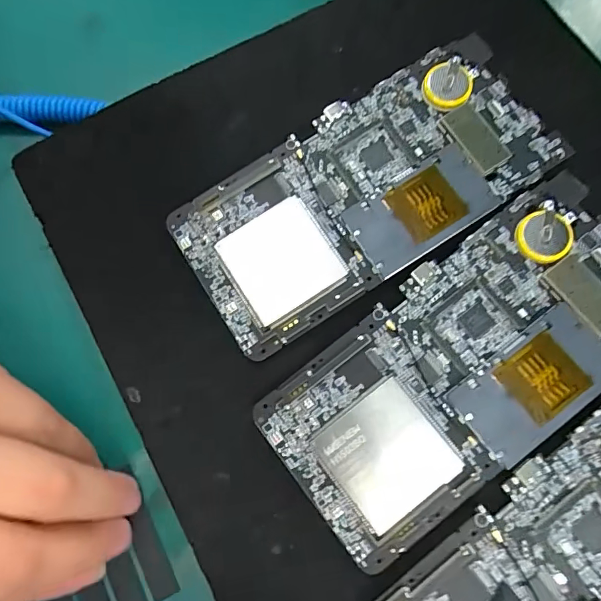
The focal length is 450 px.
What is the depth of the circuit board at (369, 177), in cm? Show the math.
Edge pixels: (205, 291), (509, 91)
Physical size ≈ 14.8 cm
Apparent size = √((509 − 205)² + (291 − 91)²) = 364 px
Distance from the camera = focal length × physical size / apparent size = 450 × 14.8 / 364 = 18.3 cm
